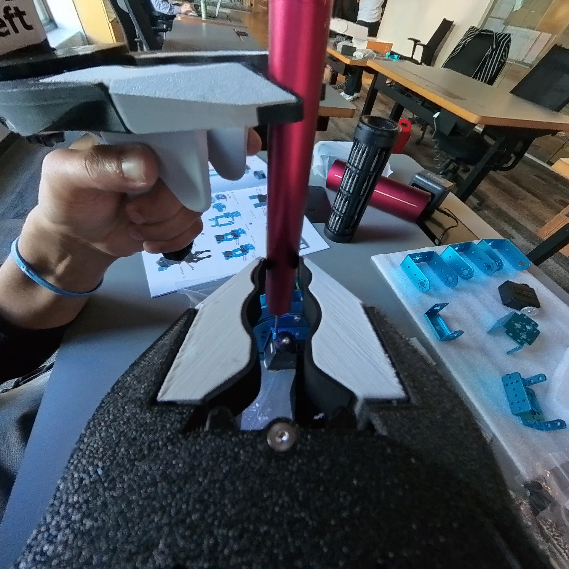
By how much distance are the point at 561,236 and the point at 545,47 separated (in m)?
3.811

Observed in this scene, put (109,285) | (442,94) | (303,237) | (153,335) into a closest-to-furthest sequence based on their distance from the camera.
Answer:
(153,335) < (109,285) < (303,237) < (442,94)

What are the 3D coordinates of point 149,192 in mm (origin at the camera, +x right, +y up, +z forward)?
(-82, 56, 146)

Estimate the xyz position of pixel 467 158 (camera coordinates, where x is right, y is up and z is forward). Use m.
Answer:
(1.338, 0.922, 1.745)

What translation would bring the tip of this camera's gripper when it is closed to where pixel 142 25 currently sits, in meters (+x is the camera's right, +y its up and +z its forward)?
(-0.596, 1.072, 0.852)

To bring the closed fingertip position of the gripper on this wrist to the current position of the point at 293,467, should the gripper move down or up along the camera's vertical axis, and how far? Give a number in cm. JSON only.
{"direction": "down", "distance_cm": 5.1}

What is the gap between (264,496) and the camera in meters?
0.043

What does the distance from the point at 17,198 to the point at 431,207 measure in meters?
2.232

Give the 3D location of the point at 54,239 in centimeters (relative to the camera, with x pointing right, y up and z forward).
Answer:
(-17.7, 3.4, 18.4)

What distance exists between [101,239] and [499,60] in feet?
13.340

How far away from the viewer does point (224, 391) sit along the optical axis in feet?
0.213

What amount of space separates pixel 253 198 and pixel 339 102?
32.64 inches

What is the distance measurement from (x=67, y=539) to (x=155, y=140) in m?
0.125

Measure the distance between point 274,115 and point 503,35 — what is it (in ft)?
13.351

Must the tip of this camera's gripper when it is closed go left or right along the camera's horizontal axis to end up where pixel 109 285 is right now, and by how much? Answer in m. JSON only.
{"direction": "left", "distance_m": 0.233}

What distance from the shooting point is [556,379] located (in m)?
0.294

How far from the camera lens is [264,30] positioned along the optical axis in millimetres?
4471

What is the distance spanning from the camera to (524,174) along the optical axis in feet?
9.028

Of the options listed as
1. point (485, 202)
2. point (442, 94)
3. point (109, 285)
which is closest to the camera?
point (109, 285)

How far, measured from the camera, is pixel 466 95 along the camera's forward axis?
4.446 feet

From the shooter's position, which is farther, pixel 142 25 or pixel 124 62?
pixel 142 25

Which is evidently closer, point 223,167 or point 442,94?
point 223,167

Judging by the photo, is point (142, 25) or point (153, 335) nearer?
point (153, 335)

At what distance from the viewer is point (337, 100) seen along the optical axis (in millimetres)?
998

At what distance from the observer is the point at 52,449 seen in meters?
0.207

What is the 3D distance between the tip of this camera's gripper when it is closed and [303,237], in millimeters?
283

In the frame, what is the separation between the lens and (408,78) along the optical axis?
1.479 m
